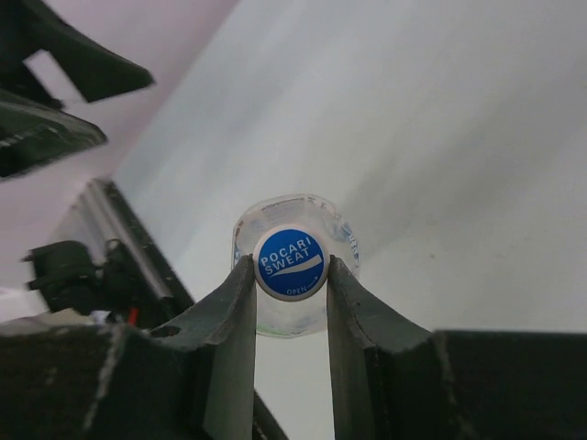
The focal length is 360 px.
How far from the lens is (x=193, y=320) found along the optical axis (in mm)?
82

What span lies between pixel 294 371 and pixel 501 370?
1.315 ft

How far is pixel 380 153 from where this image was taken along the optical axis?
0.427 metres

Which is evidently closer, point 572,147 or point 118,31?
point 572,147

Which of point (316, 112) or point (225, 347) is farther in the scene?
point (316, 112)

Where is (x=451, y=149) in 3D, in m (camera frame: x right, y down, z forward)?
(0.166, -0.078, 0.384)

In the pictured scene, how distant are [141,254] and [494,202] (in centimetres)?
50.3

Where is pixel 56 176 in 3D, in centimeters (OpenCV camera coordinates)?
(-48.3, -9.2, 71.1)

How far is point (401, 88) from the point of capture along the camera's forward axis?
1.438 ft

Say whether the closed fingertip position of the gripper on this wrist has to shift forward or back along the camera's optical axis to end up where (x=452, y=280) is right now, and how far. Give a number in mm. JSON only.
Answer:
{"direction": "forward", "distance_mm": 196}

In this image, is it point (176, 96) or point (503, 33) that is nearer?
point (503, 33)

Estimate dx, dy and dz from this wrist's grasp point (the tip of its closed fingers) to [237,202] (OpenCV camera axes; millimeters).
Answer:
(-87, -46, 374)

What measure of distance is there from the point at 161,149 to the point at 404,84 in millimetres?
443

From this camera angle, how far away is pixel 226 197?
53.7 centimetres

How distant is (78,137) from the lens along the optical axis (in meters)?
0.247

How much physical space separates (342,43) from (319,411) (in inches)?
18.74

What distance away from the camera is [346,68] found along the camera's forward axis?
1.617ft

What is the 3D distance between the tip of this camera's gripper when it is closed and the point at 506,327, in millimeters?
258

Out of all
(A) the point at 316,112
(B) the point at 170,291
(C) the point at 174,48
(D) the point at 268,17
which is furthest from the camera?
(C) the point at 174,48

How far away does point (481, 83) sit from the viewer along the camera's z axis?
38.8cm

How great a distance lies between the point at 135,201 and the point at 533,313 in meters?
0.621

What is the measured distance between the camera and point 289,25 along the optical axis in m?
0.582

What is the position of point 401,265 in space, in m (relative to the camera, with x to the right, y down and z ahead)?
(0.109, 0.045, 0.375)

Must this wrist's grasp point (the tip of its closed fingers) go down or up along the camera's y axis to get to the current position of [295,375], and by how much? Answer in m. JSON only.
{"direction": "down", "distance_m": 0.154}

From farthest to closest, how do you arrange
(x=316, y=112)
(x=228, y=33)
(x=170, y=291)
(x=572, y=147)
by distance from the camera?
(x=228, y=33) > (x=170, y=291) > (x=316, y=112) > (x=572, y=147)

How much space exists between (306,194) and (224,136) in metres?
0.206

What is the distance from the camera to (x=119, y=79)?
0.317 m
